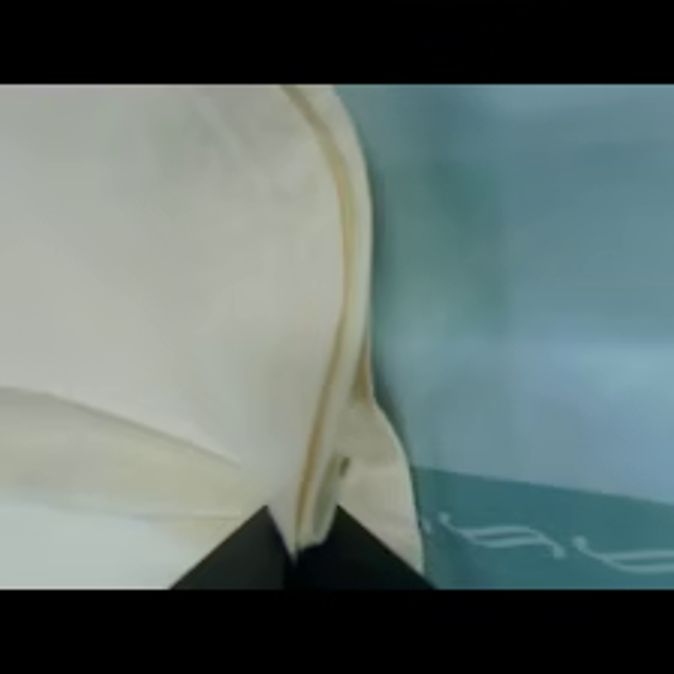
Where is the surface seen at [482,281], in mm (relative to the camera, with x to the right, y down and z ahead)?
(44, -22, 161)

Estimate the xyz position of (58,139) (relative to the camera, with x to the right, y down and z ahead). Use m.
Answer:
(-0.065, -0.065, 0.191)

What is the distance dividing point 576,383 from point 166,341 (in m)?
0.115

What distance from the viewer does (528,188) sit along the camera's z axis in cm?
14.6

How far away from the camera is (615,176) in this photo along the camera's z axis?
138mm

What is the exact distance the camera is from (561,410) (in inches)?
6.71

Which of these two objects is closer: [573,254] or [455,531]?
[573,254]

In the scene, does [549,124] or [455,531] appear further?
[455,531]

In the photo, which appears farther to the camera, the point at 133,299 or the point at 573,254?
the point at 133,299

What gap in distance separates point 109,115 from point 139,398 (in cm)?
8.4

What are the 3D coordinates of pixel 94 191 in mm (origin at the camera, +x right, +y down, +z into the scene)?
(-56, -52, 195)

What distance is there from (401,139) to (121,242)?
8.9 centimetres

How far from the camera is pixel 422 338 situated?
6.94 inches

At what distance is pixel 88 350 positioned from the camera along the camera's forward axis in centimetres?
21.7

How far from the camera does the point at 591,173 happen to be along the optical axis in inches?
5.49

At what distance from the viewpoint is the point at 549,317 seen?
15.9 cm

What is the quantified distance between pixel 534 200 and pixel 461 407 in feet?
0.190

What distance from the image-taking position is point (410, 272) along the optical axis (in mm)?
168

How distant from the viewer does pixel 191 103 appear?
0.170 metres

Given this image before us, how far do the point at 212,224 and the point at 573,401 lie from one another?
10.3 centimetres

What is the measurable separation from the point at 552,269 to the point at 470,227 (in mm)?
20
